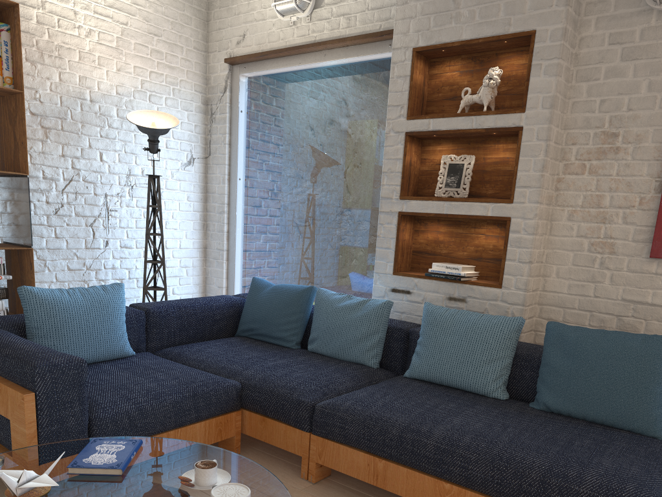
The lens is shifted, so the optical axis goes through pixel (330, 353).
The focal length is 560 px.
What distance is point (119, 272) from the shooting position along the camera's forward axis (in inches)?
162

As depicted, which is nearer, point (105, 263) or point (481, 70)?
point (481, 70)

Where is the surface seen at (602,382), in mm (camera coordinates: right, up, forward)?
(1129, -118, 2341)

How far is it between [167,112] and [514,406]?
331cm

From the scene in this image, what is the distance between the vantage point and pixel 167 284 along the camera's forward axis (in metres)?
4.47

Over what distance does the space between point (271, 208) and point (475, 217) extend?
1804mm

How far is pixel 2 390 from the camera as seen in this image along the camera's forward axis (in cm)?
206

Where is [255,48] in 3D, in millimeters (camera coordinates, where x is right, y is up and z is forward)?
(-541, 2191, 4046)

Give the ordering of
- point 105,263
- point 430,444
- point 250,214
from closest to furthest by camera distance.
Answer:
point 430,444 < point 105,263 < point 250,214

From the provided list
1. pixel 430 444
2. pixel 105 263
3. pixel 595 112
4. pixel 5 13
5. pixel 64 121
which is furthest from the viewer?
pixel 105 263

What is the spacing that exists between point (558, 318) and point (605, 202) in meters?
0.62

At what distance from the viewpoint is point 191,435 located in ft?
8.51

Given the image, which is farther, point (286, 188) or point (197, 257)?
point (197, 257)

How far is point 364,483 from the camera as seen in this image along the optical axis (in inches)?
104

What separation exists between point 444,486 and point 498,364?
0.74m

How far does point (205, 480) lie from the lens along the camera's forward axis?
64.5 inches

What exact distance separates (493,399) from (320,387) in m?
0.81

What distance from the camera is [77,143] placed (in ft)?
12.2

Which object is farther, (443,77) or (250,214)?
(250,214)

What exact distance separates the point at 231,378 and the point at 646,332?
2.07 meters

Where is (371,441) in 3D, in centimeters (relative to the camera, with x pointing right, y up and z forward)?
(17, -37, 234)

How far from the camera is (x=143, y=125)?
370 centimetres

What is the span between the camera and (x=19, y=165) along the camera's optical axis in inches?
124
